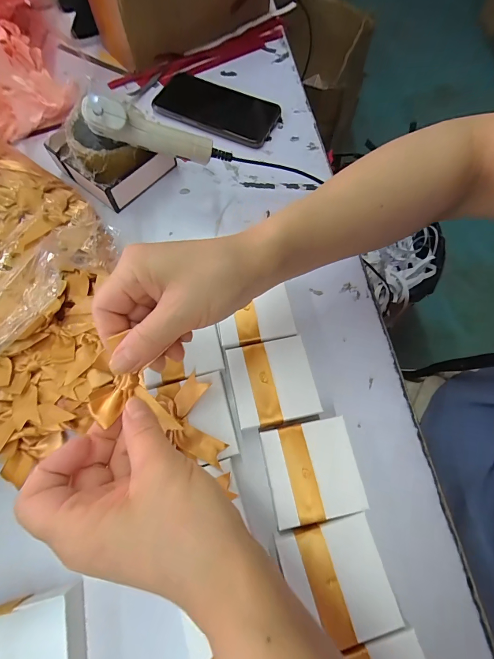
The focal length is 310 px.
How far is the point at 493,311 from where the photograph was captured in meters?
1.14

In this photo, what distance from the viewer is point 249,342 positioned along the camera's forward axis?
0.917 feet

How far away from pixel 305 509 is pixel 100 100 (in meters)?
0.37

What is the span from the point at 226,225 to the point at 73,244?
0.526 ft

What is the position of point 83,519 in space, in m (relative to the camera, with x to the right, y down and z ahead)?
(-0.071, 0.083, 0.134)

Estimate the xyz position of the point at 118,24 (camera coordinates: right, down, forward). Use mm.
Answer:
(-165, -392, 397)

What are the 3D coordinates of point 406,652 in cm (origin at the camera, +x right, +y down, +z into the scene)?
(10.4, 21.2, 20.2)

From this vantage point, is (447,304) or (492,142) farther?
(447,304)

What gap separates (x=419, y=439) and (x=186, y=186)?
1.189 ft

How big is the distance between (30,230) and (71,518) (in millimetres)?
267

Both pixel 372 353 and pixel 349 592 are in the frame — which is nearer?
pixel 349 592

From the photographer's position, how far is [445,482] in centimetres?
30.0

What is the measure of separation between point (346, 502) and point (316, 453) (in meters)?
0.04

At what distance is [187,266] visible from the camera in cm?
16.8

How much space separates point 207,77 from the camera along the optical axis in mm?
427

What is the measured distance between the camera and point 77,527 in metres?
0.13

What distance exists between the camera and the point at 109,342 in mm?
179

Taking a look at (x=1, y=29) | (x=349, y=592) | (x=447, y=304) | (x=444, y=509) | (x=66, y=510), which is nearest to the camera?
(x=66, y=510)

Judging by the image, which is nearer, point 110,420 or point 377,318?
point 110,420

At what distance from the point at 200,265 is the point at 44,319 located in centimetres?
18.4

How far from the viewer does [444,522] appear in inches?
9.90

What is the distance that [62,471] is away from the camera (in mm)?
156

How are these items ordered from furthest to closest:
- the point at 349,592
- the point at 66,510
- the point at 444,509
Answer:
the point at 444,509, the point at 349,592, the point at 66,510
